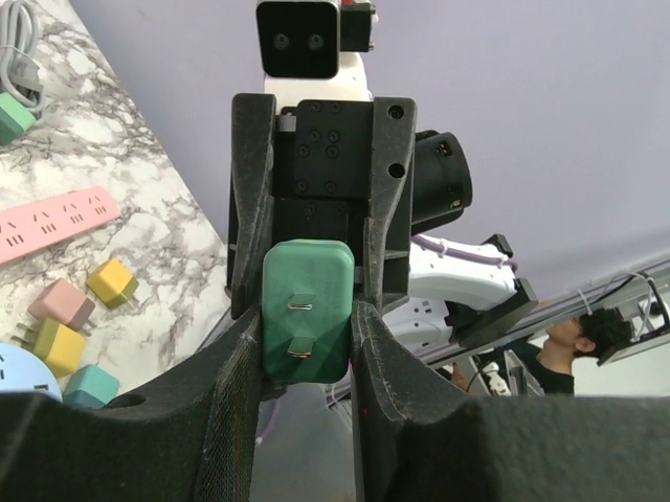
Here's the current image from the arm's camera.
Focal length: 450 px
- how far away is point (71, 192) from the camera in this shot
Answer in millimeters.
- 506 millimeters
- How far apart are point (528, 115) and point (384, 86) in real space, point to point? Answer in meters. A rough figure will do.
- 0.23 meters
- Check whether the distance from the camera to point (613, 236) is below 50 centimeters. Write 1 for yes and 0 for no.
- 0
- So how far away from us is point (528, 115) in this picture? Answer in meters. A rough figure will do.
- 0.72 meters
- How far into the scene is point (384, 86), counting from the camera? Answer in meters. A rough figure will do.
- 0.73 meters
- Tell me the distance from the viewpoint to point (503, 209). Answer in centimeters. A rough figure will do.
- 77 centimeters
